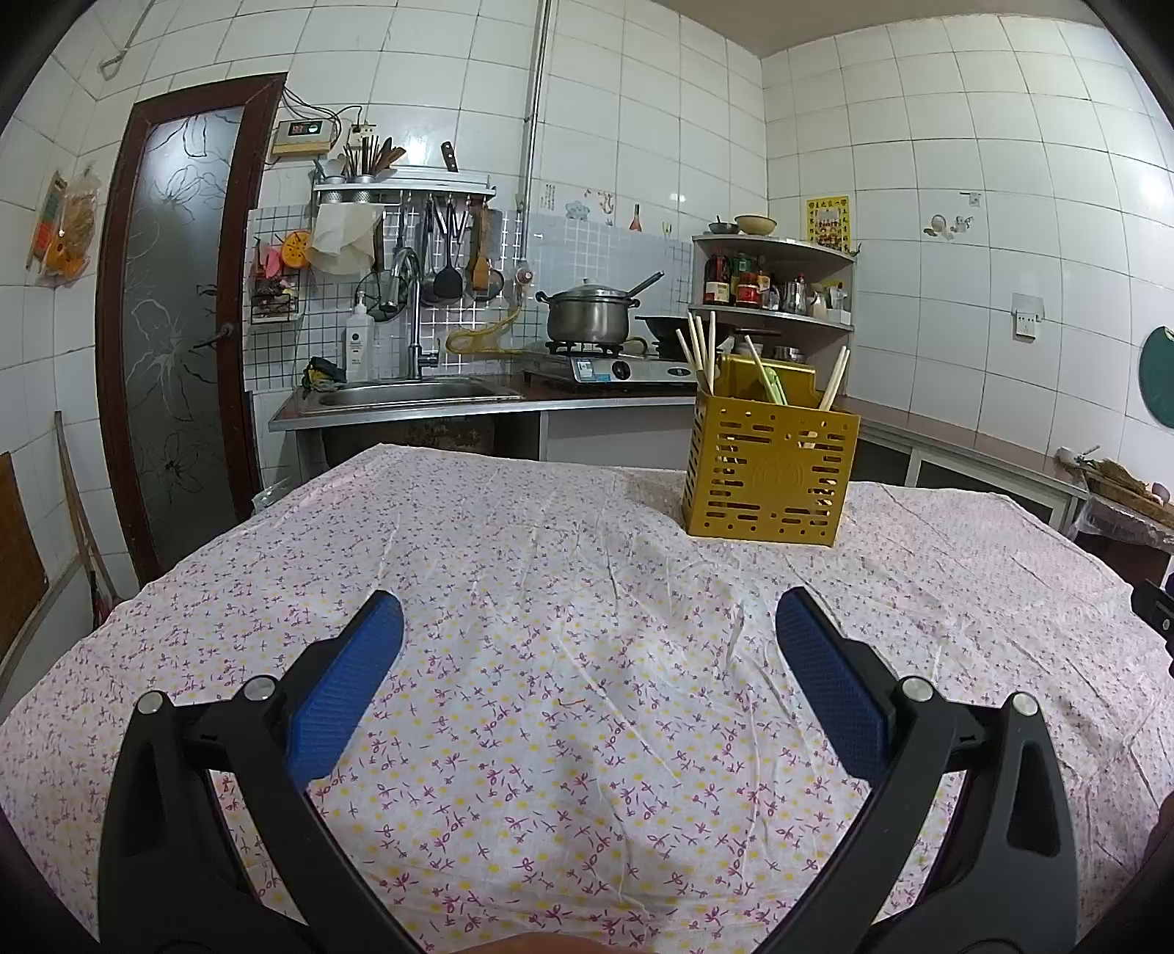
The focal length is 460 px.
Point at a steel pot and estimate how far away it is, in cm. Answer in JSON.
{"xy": [588, 312], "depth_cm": 124.3}
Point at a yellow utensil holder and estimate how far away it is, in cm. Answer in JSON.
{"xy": [768, 468], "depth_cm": 38.6}
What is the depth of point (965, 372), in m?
1.29
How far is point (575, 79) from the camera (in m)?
1.33
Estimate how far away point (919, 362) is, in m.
1.46
